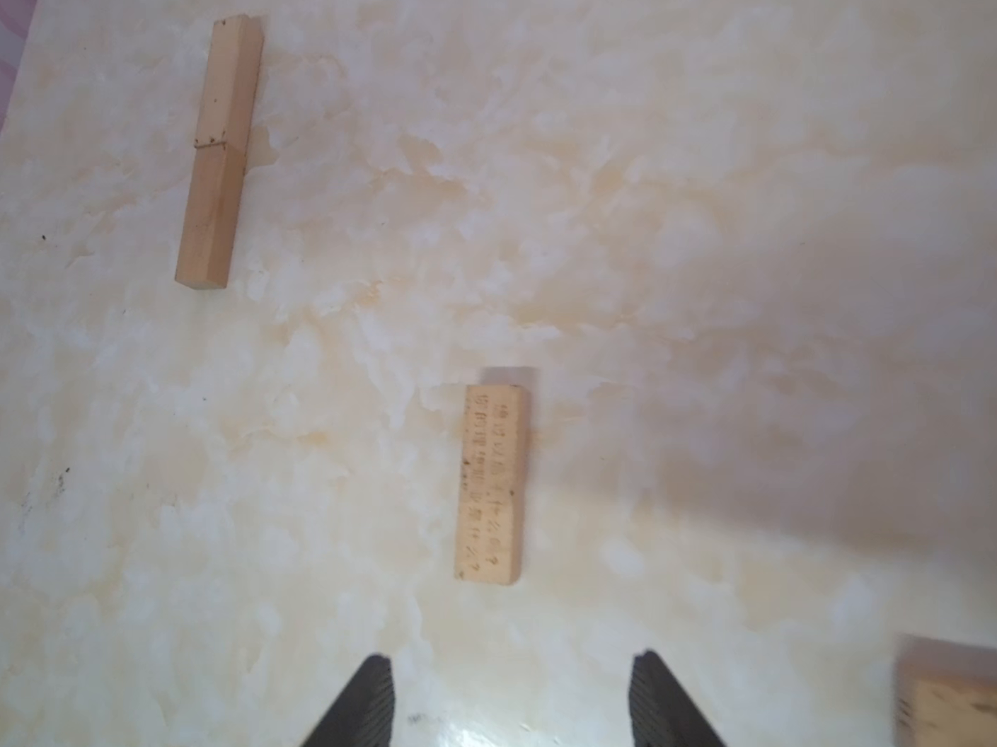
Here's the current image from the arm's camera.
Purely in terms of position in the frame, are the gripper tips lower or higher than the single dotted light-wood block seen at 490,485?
lower

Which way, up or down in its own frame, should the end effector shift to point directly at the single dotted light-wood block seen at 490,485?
down

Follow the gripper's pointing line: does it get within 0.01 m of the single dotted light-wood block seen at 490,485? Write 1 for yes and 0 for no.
0

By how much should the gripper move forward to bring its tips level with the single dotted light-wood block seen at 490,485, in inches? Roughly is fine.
4

